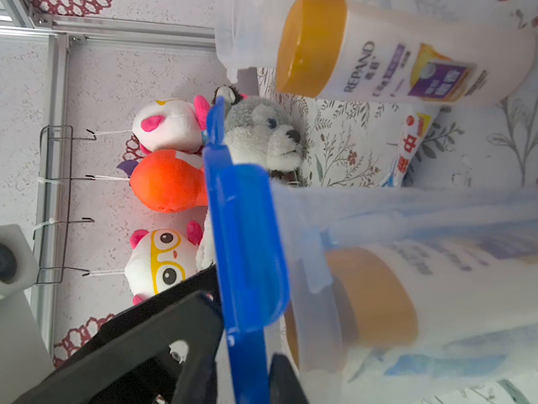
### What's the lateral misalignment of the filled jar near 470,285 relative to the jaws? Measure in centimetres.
7.1 centimetres right

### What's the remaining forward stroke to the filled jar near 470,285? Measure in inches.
0.8 inches

